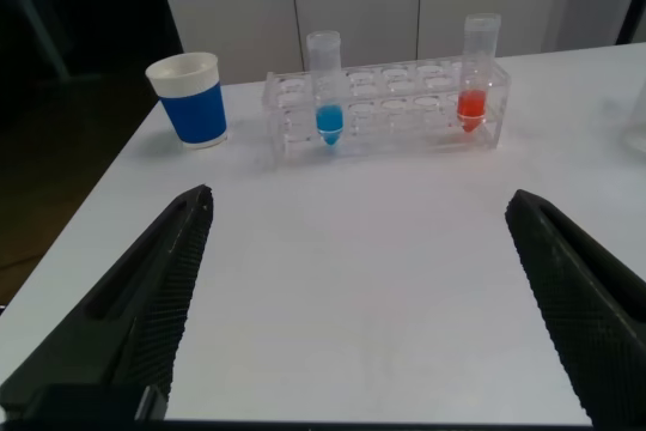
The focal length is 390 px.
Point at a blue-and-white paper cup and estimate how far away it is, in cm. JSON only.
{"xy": [175, 87], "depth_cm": 40.6}
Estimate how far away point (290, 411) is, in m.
0.221
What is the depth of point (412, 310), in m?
0.264
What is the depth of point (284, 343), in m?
0.255
